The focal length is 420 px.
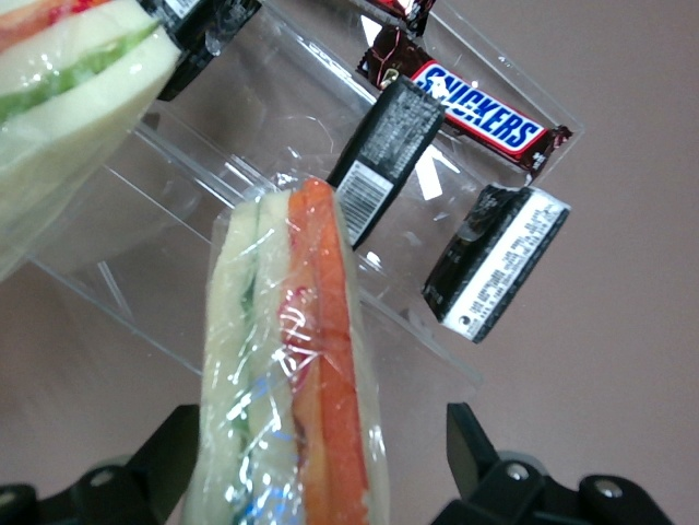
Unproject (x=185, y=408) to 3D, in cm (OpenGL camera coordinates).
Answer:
(-5.5, -4.7, -13.6)

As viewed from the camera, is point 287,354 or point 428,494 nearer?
point 287,354

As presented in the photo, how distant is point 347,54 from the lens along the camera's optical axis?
0.984 feet

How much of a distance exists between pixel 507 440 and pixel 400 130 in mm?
306

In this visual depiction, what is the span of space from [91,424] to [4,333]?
10.2cm

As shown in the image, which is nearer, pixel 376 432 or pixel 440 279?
pixel 376 432

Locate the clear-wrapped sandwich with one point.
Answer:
(296, 383)

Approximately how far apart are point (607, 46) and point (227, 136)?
0.286 meters

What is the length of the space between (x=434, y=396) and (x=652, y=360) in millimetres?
188

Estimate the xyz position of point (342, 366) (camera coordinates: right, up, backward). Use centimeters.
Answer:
(-0.4, -3.1, -12.6)

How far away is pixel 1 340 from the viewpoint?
0.341m

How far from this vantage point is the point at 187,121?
307 millimetres

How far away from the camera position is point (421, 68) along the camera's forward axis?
0.860 ft

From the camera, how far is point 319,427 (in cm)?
11.7

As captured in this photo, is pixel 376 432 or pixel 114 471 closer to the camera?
pixel 114 471

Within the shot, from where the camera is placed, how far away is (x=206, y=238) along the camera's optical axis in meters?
0.326

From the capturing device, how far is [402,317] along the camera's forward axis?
0.341 metres

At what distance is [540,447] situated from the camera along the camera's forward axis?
0.368m
